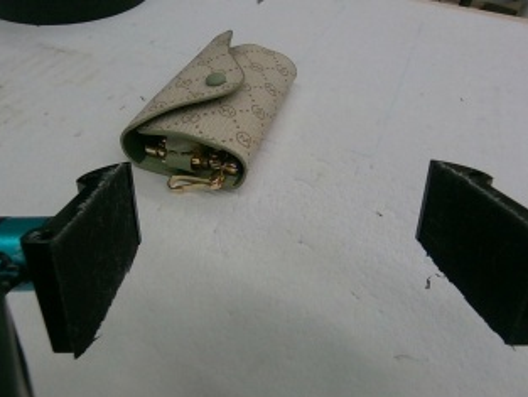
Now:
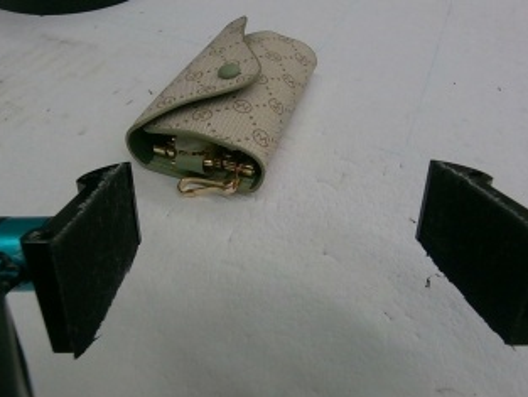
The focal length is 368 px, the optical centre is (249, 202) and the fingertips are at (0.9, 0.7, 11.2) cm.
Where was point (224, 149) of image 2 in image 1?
[211, 149]
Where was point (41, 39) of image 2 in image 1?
[38, 48]
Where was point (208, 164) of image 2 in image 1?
[195, 162]
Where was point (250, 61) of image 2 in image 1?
[235, 71]
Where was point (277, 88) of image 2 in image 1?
[259, 96]
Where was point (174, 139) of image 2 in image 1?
[165, 140]
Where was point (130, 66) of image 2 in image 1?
[123, 74]
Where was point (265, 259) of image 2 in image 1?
[247, 247]
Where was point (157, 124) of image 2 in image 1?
[150, 126]
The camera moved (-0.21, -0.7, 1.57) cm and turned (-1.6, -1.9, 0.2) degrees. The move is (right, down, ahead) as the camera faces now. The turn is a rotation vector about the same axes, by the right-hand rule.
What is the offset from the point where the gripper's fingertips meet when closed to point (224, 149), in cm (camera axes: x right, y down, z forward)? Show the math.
In image 1: (211, 149)
Lens distortion: small
With the camera's turn undone = (211, 149) rotated by (1.6, 1.9, -0.2) degrees = (223, 139)
Shift in y = 139 - 149 = -10 px
Pixels from centre = 139 - 202 = -63 px
Depth = (focal length * move down - pixels from centre * move ahead) / shift = (368 * (-0.7) - (-63) * 1.57) / (-10) = (-257.6 - (-98.91)) / (-10) = -158.69 / (-10) = 15.9 cm
Right of the camera = (x - centre x) * depth / focal length = (224 - 249) * 15.9 / 368 = -1.1 cm
Down from the camera = (y - centre y) * depth / focal length = (149 - 202) * 15.9 / 368 = -2.3 cm
From the fingertips = (right, down, depth) - fingertips = (-1.1, -2.3, 15.9) - (0.9, 0.7, 11.2) = (-2.0, -3.0, 4.7) cm
Between the fingers? no
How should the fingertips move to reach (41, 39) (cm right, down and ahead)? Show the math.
In image 1: (38, 48)
Lens distortion: small, but there's too little parallax to triangulate reliably
Estimated depth: about 25.7 cm
Right of the camera: about -14.7 cm
Down from the camera: about -11.5 cm
From the fingertips = (right, down, depth) - fingertips = (-14.7, -11.5, 25.7) - (0.9, 0.7, 11.2) = (-15.6, -12.2, 14.5) cm
Between the fingers? no
